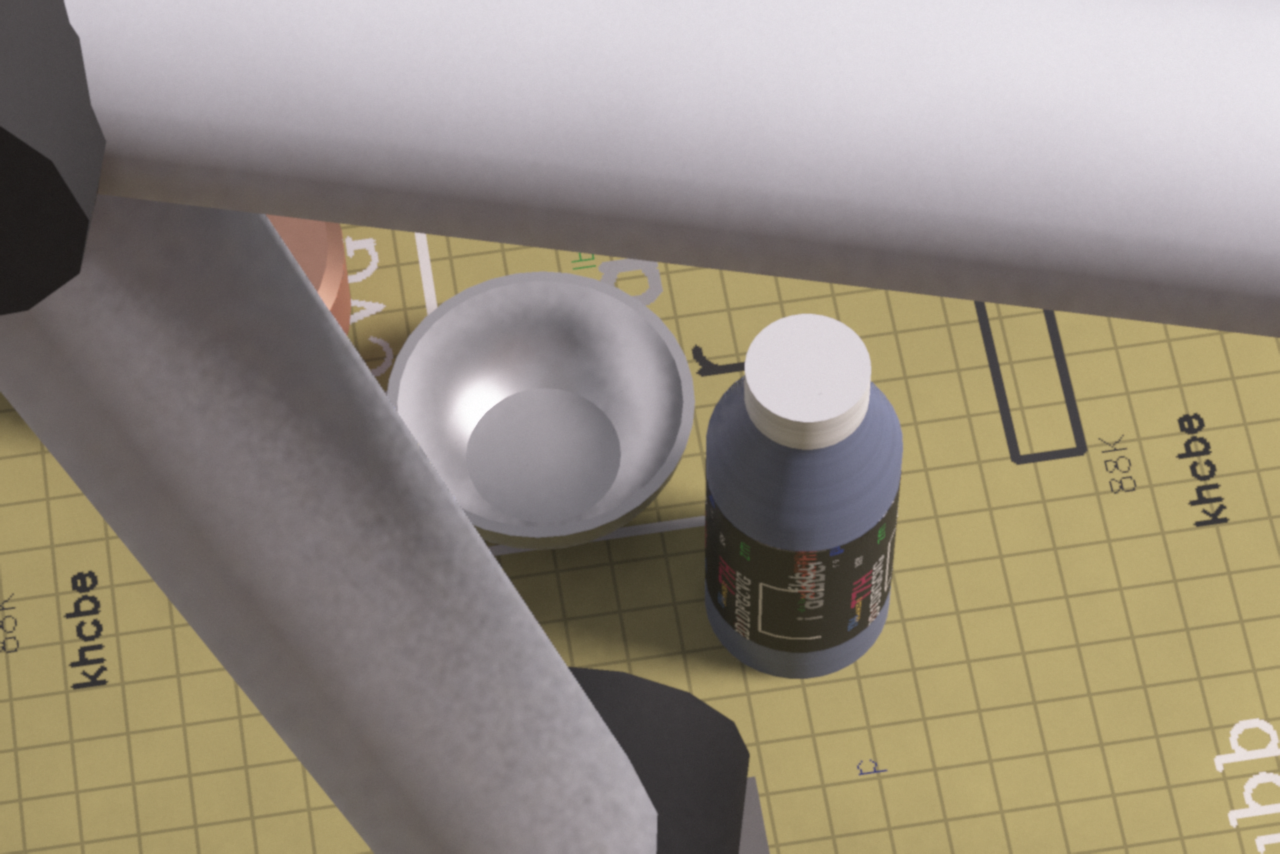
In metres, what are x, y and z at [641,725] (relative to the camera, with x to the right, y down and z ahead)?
(0.000, 0.059, 0.837)

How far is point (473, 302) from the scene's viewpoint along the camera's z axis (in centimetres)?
112.0

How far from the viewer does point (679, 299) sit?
1.16 meters

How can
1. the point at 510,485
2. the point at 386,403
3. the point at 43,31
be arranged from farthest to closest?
the point at 510,485 → the point at 386,403 → the point at 43,31

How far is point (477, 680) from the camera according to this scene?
0.75 metres

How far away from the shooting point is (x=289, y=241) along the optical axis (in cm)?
112.4

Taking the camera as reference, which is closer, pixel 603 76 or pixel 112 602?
pixel 603 76

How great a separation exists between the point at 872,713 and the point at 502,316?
146 mm

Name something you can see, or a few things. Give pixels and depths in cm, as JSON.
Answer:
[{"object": "bowl", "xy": [546, 406], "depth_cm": 113.3}]

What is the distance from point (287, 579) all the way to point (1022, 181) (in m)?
0.16

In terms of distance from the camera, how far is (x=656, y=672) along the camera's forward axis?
1097 mm

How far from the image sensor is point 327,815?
1078 mm

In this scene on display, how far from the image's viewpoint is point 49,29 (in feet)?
1.90

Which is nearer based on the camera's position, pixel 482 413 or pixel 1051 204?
pixel 1051 204

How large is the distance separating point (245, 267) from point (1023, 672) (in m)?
0.48

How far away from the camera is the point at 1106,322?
45.27 inches

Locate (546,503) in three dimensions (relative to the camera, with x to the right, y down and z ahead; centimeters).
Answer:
(-2.5, 2.0, 111.8)

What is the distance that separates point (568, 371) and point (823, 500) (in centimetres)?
13.4
